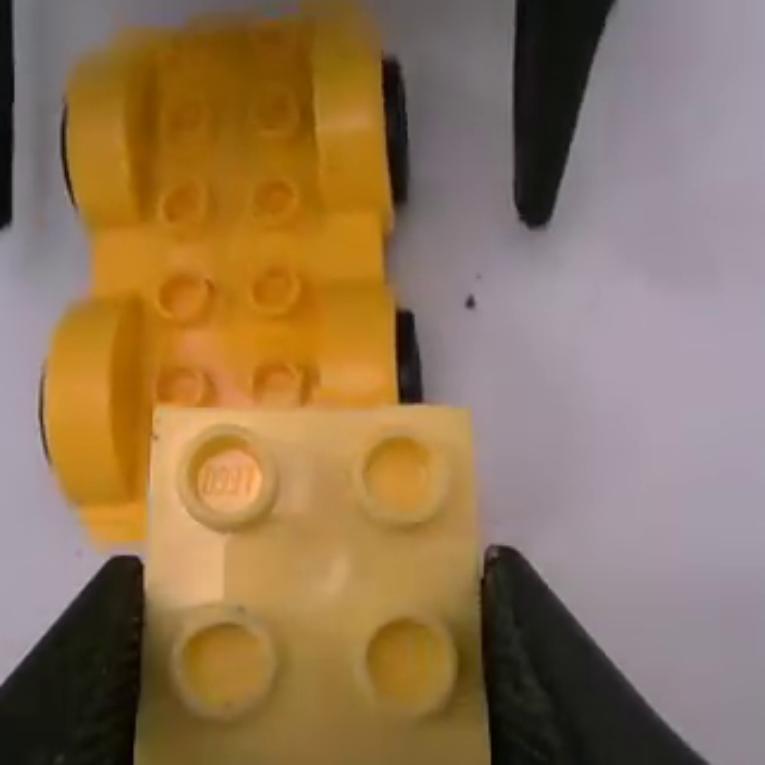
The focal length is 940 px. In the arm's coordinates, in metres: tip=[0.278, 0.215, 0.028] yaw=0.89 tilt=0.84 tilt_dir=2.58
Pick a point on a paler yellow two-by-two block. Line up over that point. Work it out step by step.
Paler yellow two-by-two block: pixel (313, 625)
Where the gripper would land: (309, 608)
Error right in the image ≈ 0.002 m
Error up in the image ≈ -0.002 m
Image right, in the arm's axes = (cos(yaw), sin(yaw)) = (cos(0.89), sin(0.89)) = (0.629, 0.777)
Image up, in the arm's axes = (-sin(yaw), cos(yaw)) = (-0.777, 0.629)
Move = error right × image right + error up × image up = 0.002 × (0.629, 0.777) + (-0.002) × (-0.777, 0.629) = (0.003, 0.000) m
Target = tip + move = (0.278, 0.215) + (0.003, 0.000) = (0.281, 0.215) m
Length of the move = √(0.003² + 0.000²) = 0.003 m
Already lined up (within 0.02 m)? 0.003 < 0.02, so yes
